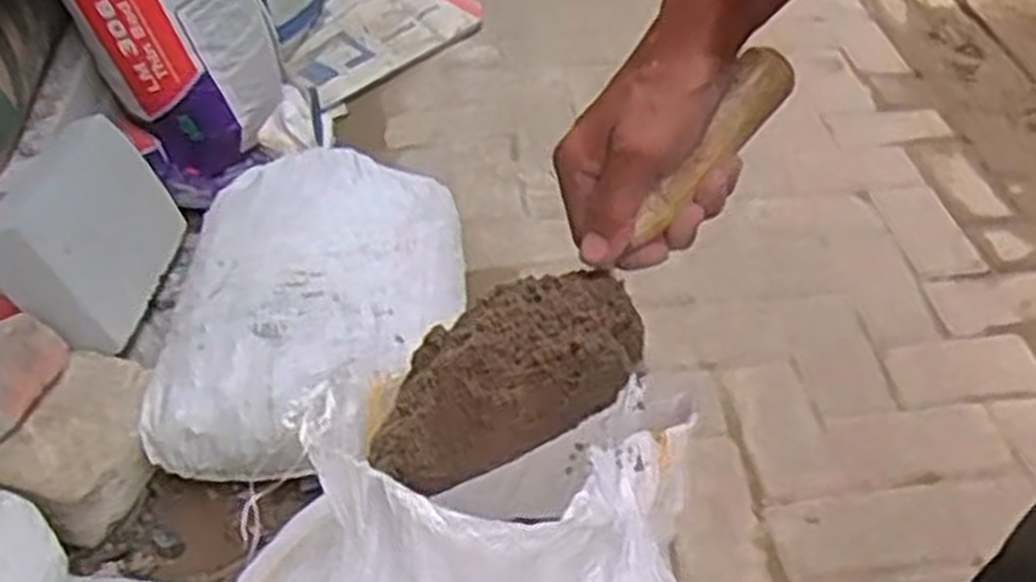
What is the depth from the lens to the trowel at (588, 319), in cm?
49.3
